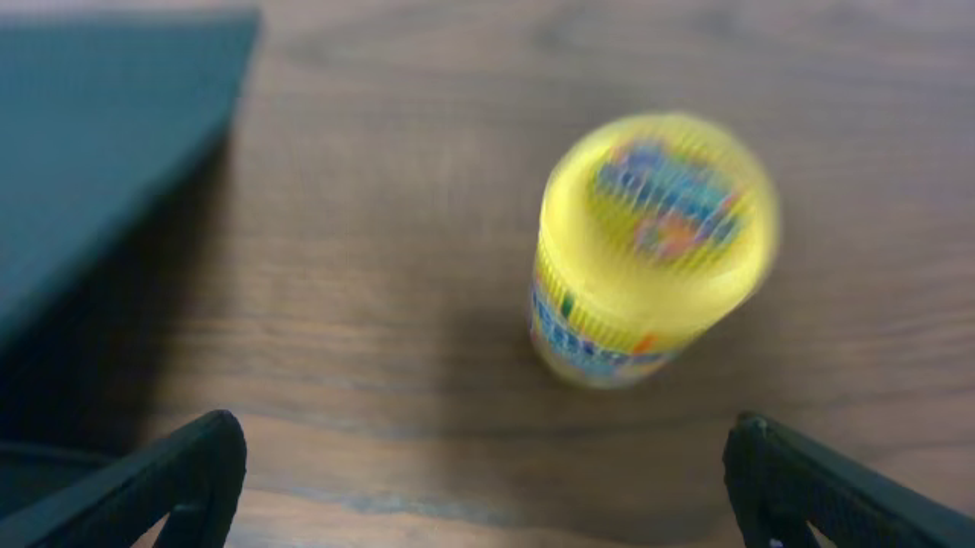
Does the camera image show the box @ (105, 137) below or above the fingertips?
above
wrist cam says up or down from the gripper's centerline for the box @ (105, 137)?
up
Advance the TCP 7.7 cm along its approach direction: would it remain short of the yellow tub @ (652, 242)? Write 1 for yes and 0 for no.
0
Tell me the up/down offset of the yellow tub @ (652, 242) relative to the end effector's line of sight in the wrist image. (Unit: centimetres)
up by 3.1 cm
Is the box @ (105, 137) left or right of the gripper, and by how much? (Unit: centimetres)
left by 17.7 cm
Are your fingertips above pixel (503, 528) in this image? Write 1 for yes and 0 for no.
1
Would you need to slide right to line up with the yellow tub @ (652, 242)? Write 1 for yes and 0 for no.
1
